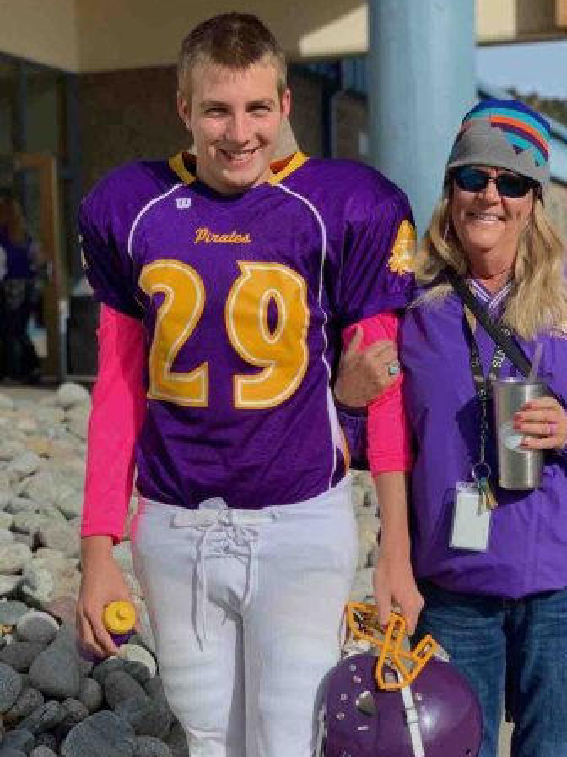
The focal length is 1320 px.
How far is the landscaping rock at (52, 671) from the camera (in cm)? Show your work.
Endpoints: (56, 643), (56, 699)
Actual span ~ 19.9 cm
Span in the image = 699 - 643 = 56 px
Depth = focal length * actual span / span in the image = 1320 * 19.9 / 56 = 469.1 cm
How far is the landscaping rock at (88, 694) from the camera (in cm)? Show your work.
Endpoints: (90, 676), (90, 713)
Actual span ~ 12.9 cm
Span in the image = 713 - 676 = 37 px
Depth = focal length * actual span / span in the image = 1320 * 12.9 / 37 = 460.2 cm
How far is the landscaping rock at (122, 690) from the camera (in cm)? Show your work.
Endpoints: (110, 672), (125, 710)
Actual span ~ 14.5 cm
Span in the image = sqrt((125 - 110)**2 + (710 - 672)**2) = 41 px
Depth = focal length * actual span / span in the image = 1320 * 14.5 / 41 = 466.8 cm
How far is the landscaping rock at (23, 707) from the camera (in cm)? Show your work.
Endpoints: (35, 688), (8, 724)
Actual span ~ 15.5 cm
Span in the image = sqrt((35 - 8)**2 + (724 - 688)**2) = 45 px
Depth = focal length * actual span / span in the image = 1320 * 15.5 / 45 = 454.7 cm
